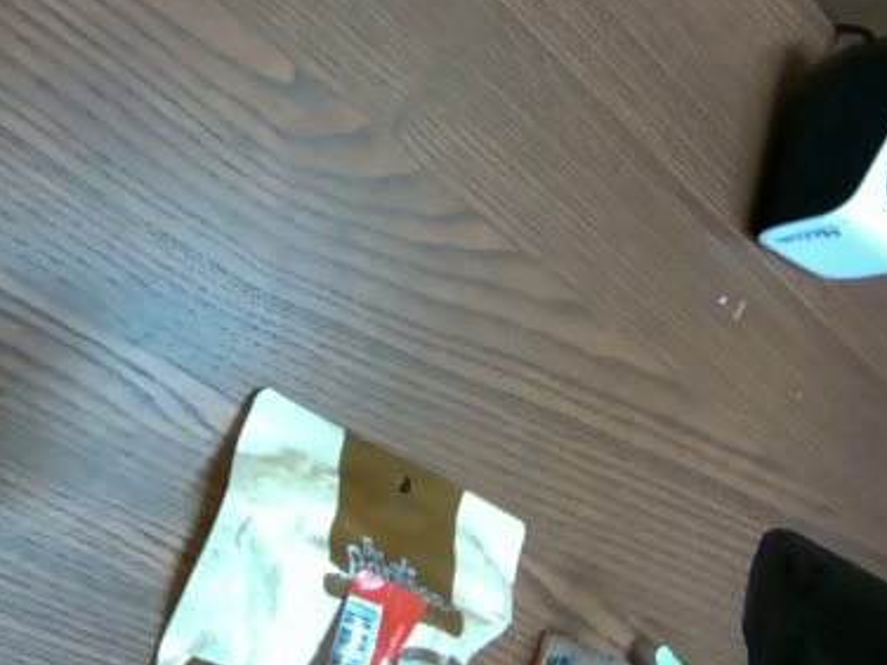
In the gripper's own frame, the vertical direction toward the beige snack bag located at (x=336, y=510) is down.
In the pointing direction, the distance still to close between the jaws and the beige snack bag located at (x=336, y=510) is 15.1 cm.
